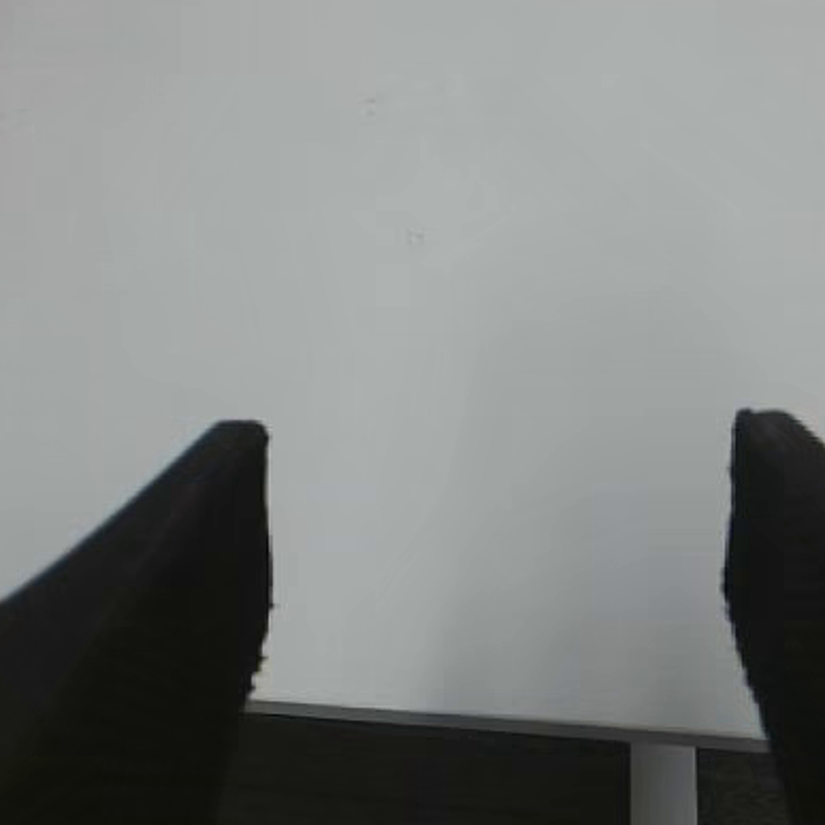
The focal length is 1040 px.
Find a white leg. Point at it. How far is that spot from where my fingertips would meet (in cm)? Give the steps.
Where the fingertips would meet: pixel (506, 495), depth ≈ 12.1 cm
White leg: pixel (661, 770), depth ≈ 34.0 cm
Ahead = object depth − fingertip depth = 34.0 − 12.1 = 21.9 cm
Right of the fingertips ≈ 4.8 cm
Down from the fingertips ≈ 13.4 cm
Distance = √(ahead² + right² + down²) = √(21.9² + 4.8² + 13.4²) = 26.1 cm
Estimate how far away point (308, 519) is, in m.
0.353
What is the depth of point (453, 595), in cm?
33.9
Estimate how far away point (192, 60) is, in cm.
48.9
